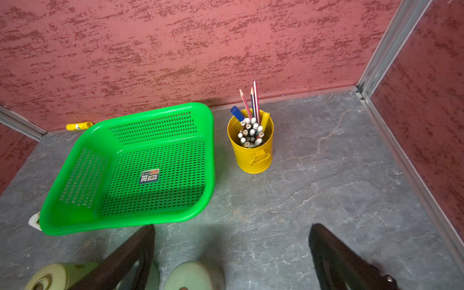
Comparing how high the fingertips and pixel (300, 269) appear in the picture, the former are higher.
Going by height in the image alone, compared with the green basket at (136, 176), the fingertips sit lower.
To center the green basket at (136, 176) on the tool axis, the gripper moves 26.1 centimetres left and 19.4 centimetres down.
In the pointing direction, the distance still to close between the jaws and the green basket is 30.0 centimetres.
